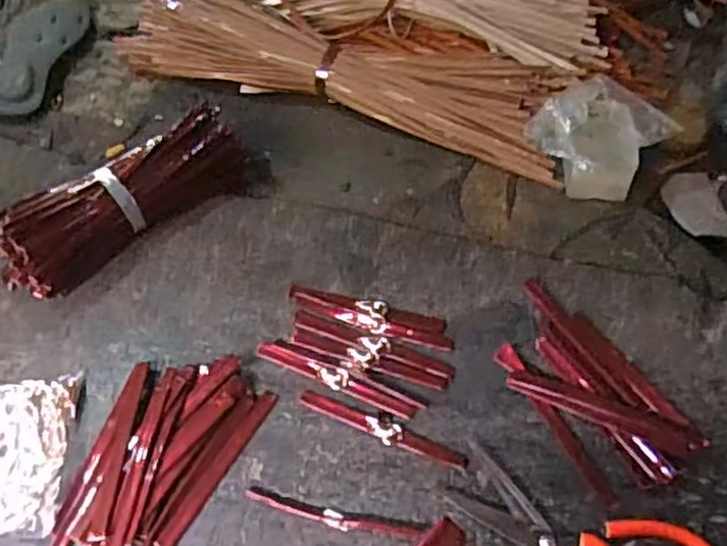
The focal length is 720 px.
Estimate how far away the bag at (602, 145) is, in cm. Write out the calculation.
Opposite edges: (645, 100), (566, 195)
Physical size ≈ 13.1 cm
Size in the image = √((645 - 566)² + (195 - 100)²) = 124 px
Depth = focal length · physical size / size in the image = 720 · 13.1 / 124 = 76.1 cm
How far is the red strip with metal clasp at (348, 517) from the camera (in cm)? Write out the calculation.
Opposite edges: (245, 493), (423, 534)
Physical size ≈ 14.0 cm
Size in the image = √((423 - 245)² + (534 - 493)²) = 183 px
Depth = focal length · physical size / size in the image = 720 · 14.0 / 183 = 55.1 cm
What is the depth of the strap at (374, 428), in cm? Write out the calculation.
Opposite edges: (305, 390), (466, 467)
Physical size ≈ 14.6 cm
Size in the image = √((466 - 305)² + (467 - 390)²) = 178 px
Depth = focal length · physical size / size in the image = 720 · 14.6 / 178 = 59.1 cm
